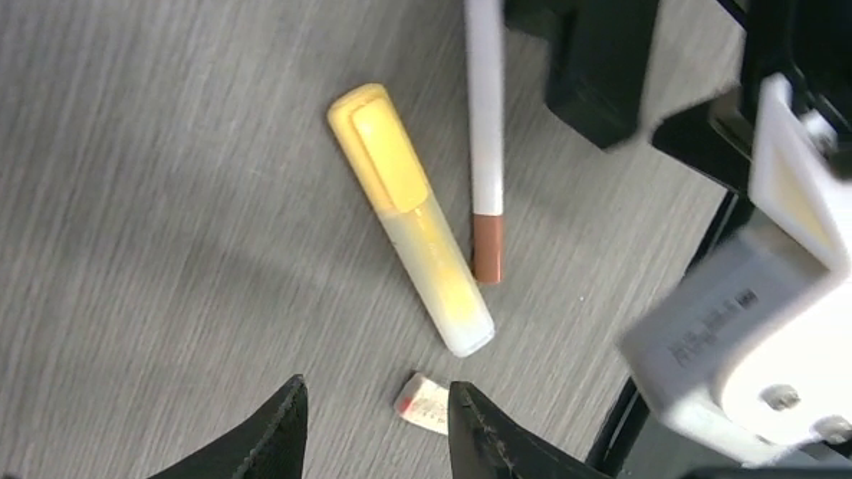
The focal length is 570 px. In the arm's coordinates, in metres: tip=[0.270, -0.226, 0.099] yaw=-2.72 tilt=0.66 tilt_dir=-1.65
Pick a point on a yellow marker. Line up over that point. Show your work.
Yellow marker: at (408, 236)
Spot straight below the gripper: (310, 304)
Error right in the image ≈ 0.037 m
Error up in the image ≈ 0.026 m
Image right, in the arm's axes = (cos(yaw), sin(yaw)) = (cos(-2.72), sin(-2.72)) = (-0.912, -0.409)
Image up, in the arm's axes = (-sin(yaw), cos(yaw)) = (0.409, -0.912)
Move = error right × image right + error up × image up = 0.037 × (-0.912, -0.409) + 0.026 × (0.409, -0.912) = (-0.023, -0.039) m
Goal = tip + move = (0.270, -0.226) + (-0.023, -0.039) = (0.247, -0.265) m
Length of the move = √((-0.023)² + (-0.039)²) = 0.045 m
Lined up before the move (within 0.02 m)? 0.045 ≥ 0.02, so no
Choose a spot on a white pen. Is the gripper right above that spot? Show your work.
White pen: at (484, 117)
Spot straight below the gripper: (310, 304)
Error right in the image ≈ 0.074 m
Error up in the image ≈ 0.071 m
Image right, in the arm's axes = (cos(yaw), sin(yaw)) = (cos(-2.72), sin(-2.72)) = (-0.912, -0.409)
Image up, in the arm's axes = (-sin(yaw), cos(yaw)) = (0.409, -0.912)
Move = error right × image right + error up × image up = 0.074 × (-0.912, -0.409) + 0.071 × (0.409, -0.912) = (-0.038, -0.095) m
Goal = tip + move = (0.270, -0.226) + (-0.038, -0.095) = (0.232, -0.321) m
Length of the move = √((-0.038)² + (-0.095)²) = 0.102 m
Lined up (within 0.02 m)? 0.102 ≥ 0.02, so no
